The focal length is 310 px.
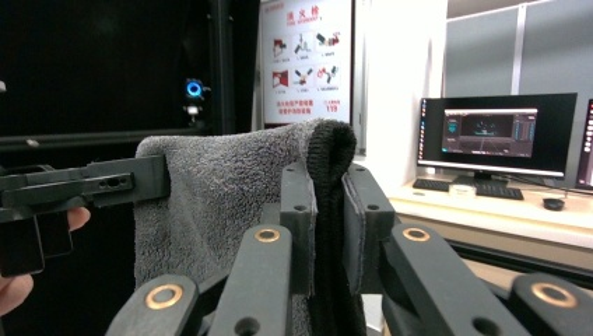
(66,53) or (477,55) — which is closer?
(66,53)

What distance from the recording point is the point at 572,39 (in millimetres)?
1366

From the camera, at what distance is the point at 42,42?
0.953 m

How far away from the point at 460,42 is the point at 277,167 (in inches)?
73.88

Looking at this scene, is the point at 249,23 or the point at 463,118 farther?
the point at 463,118

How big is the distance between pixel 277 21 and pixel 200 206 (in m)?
1.508

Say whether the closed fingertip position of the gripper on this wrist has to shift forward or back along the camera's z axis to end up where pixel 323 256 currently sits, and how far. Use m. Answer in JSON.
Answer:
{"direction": "back", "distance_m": 0.022}

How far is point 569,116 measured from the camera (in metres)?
1.241

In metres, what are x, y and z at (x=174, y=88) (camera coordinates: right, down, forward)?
(-0.535, -0.346, 1.332)

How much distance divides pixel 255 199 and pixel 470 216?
3.974ft

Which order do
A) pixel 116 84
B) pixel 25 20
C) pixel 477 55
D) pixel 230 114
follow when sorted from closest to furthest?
pixel 25 20 < pixel 116 84 < pixel 230 114 < pixel 477 55

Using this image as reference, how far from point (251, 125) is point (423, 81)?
926 mm

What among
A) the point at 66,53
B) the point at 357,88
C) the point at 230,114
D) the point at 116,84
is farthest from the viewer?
the point at 230,114

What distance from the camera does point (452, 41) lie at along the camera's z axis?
1.650 meters

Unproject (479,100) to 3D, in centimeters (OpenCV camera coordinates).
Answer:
(86.6, -32.0, 142.9)

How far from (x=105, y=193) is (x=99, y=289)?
1393 millimetres

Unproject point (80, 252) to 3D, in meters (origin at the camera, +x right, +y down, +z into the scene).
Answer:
(-0.835, 0.330, 1.169)

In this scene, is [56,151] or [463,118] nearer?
[56,151]

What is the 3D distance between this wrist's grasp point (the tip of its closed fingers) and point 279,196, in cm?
1.6

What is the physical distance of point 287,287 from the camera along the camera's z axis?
0.054 m

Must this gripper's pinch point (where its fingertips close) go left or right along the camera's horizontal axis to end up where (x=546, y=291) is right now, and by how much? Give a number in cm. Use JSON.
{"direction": "right", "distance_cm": 3.6}

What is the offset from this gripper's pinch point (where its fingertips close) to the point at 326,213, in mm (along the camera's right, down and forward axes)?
(1, 8, -18)

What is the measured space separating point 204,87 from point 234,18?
33.9 centimetres

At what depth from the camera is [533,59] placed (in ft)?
4.778

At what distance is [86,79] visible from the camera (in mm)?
1059

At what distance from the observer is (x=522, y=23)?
1464 millimetres

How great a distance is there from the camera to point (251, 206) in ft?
0.427
